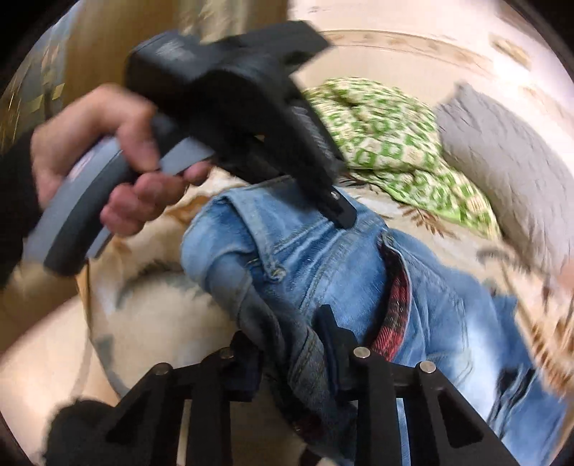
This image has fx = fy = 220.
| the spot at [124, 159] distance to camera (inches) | 3 |
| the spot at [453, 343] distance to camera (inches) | 5 |
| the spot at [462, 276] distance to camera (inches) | 6 |
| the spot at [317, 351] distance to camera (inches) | 4 |
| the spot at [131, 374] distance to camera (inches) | 5 |
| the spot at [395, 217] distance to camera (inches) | 13 |
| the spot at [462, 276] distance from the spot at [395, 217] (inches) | 7 |
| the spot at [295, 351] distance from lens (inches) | 4 |
